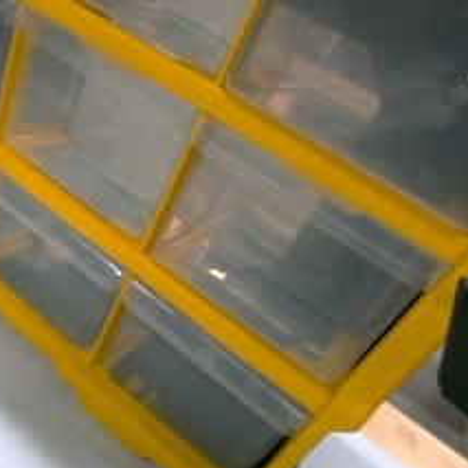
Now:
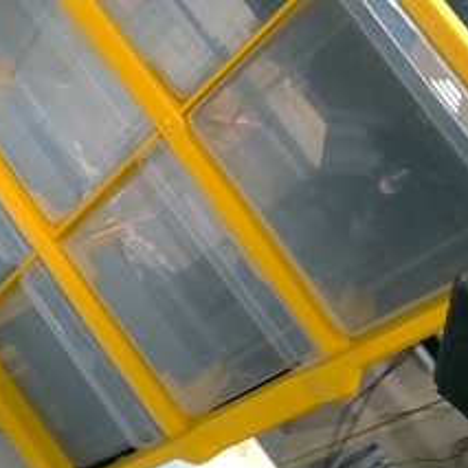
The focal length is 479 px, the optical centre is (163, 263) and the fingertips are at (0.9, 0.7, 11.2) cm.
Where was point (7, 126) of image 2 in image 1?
[76, 176]
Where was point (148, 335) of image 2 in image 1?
[263, 316]
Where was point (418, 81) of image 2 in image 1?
out of view
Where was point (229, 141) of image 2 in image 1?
[283, 106]
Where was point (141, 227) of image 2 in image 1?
[221, 227]
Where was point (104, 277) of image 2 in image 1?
[200, 276]
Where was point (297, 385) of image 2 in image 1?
[431, 304]
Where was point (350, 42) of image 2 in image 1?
out of view
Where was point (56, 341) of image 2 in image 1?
[173, 350]
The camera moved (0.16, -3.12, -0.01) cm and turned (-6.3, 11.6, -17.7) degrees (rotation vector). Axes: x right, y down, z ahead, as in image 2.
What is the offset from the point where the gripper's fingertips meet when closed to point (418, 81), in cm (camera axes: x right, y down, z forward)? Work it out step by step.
Same point in image 1: out of view, so can't triangulate
Depth by eye ≈ 15.5 cm
Right of the camera = (x - centre x) × depth / focal length = (418 - 163) × 15.5 / 479 = 8.3 cm
Down from the camera = (y - centre y) × depth / focal length = (81 - 263) × 15.5 / 479 = -5.9 cm
From the fingertips = (right, down, depth) - fingertips = (8.3, -5.9, 15.5) - (0.9, 0.7, 11.2) = (7.4, -6.6, 4.3) cm
Between the fingers? no
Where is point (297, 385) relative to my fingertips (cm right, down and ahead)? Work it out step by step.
Same point in image 1: (431, 304)
Lens distortion: small
Corrected for the turn = (431, 304) rotated by (6.3, -11.6, 17.7) degrees = (300, 309)
Shift in y = 309 - 385 = -76 px
Pixels from centre = 309 - 263 = 46 px
Depth = (focal length × move down - pixels from centre × move ahead) / shift = (479 × (-3.12) - 46 × (-0.01)) / (-76) = (-1494.48 - (-0.46)) / (-76) = -1494.02 / (-76) = 19.7 cm
Right of the camera = (x - centre x) × depth / focal length = (297 - 163) × 19.7 / 479 = 5.5 cm
Down from the camera = (y - centre y) × depth / focal length = (385 - 263) × 19.7 / 479 = 5.0 cm
From the fingertips = (right, down, depth) - fingertips = (5.5, 5.0, 19.7) - (0.9, 0.7, 11.2) = (4.6, 4.3, 8.5) cm
Between the fingers? no
